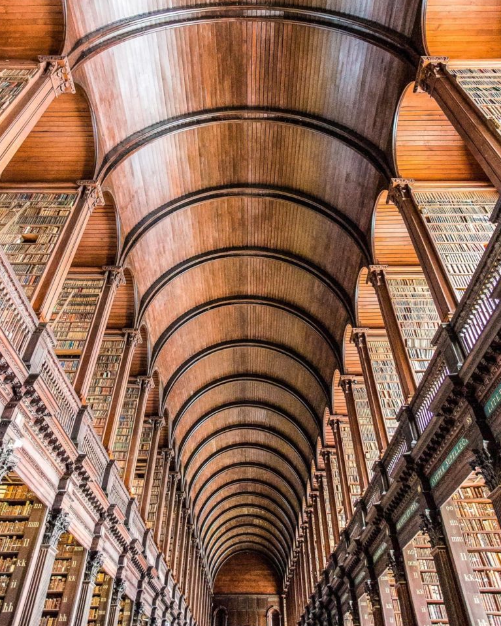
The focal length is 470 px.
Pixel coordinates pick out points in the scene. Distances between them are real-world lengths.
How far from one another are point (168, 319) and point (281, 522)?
71.1 feet

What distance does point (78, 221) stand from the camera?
8.88 meters

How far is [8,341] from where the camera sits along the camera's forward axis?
592 centimetres

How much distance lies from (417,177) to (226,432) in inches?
741

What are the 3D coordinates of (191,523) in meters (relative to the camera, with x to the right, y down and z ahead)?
(-3.07, 11.03, 24.95)

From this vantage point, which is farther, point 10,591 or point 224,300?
point 224,300

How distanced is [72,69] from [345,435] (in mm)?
13795

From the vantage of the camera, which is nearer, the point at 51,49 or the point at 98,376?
the point at 51,49

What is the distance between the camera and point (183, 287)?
16528 millimetres

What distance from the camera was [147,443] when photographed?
16336 mm

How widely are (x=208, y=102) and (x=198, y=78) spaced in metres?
0.67

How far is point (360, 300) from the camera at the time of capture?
45.3 ft

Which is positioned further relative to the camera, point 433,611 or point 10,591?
point 433,611

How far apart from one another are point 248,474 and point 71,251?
25.1 m

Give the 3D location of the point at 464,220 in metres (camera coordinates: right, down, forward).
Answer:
(3.95, -1.72, 8.79)

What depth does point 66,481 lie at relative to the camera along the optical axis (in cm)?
788

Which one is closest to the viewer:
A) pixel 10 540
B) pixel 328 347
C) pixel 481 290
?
pixel 481 290

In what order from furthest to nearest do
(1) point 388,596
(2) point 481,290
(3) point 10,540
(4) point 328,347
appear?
(4) point 328,347, (1) point 388,596, (3) point 10,540, (2) point 481,290

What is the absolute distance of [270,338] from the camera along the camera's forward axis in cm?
2014

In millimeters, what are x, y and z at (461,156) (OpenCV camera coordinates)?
(4434, -3294, 9957)

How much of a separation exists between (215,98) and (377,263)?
18.8 ft

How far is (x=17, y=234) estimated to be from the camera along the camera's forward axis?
332 inches

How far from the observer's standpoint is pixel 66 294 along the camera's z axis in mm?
11251
